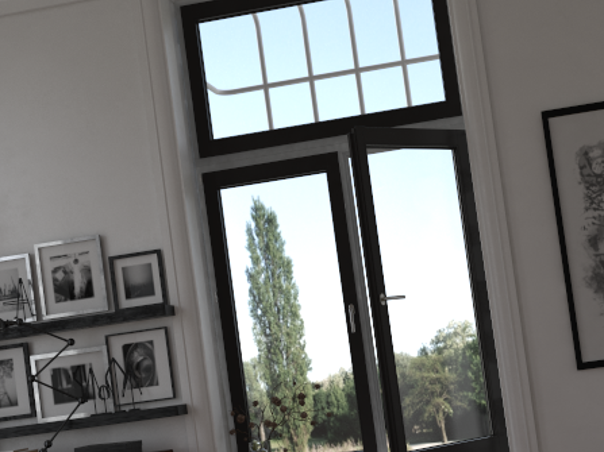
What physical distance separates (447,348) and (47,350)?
7.10 feet

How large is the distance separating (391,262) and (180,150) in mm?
1345

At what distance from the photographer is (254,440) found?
6.34m

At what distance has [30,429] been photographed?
6354mm

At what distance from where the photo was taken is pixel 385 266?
5.95 metres

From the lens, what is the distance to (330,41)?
6652 mm

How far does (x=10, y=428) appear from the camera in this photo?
6381mm

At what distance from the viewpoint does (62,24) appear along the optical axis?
22.0 feet

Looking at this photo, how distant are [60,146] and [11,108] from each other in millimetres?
352

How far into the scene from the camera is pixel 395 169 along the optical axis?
240 inches

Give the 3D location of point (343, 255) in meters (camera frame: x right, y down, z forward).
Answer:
(0.23, 0.16, 6.49)

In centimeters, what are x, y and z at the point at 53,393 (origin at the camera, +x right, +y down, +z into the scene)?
(-133, 90, 649)

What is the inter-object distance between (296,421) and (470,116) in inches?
74.4

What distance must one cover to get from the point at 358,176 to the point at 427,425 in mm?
1292

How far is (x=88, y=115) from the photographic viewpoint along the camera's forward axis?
6.62m

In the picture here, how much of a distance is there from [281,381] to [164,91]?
1.68 m

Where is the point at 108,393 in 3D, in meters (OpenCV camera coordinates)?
(-1.01, 0.88, 6.33)

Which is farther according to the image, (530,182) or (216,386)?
(216,386)

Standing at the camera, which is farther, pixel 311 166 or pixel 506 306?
pixel 311 166

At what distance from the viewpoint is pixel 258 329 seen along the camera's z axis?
659cm

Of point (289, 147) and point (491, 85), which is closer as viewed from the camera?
point (491, 85)
